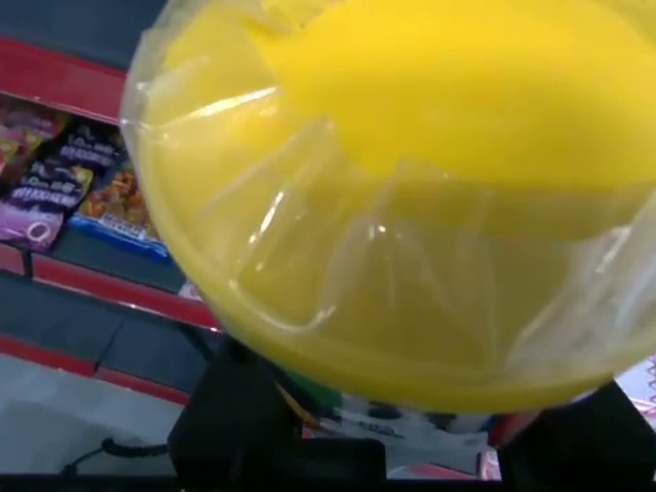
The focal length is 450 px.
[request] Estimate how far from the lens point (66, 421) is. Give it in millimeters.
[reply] 1018
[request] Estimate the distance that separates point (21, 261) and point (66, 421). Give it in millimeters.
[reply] 487
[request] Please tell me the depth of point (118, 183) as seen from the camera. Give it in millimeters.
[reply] 740
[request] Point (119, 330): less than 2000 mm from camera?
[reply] yes
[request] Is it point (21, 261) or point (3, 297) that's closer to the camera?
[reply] point (21, 261)
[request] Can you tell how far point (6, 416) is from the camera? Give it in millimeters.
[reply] 1016
